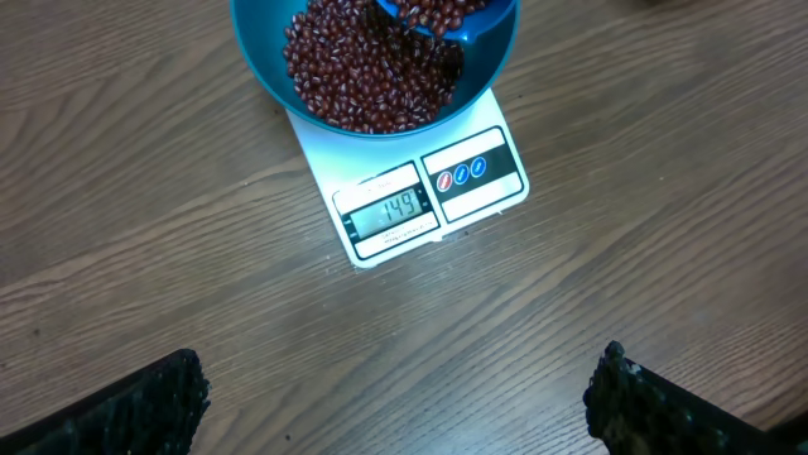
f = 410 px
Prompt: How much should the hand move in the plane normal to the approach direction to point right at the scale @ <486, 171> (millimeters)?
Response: Right 64 mm and down 28 mm.

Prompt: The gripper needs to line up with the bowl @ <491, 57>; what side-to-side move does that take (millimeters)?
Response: Right 56 mm.

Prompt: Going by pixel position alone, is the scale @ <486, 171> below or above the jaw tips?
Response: Above.

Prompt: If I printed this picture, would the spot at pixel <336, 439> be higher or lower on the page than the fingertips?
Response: Lower.

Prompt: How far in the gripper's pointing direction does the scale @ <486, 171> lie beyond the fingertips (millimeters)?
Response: 237 mm.

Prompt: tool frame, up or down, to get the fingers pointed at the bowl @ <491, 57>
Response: Up.

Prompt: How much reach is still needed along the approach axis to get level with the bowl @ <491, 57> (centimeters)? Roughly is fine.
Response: 21 cm.

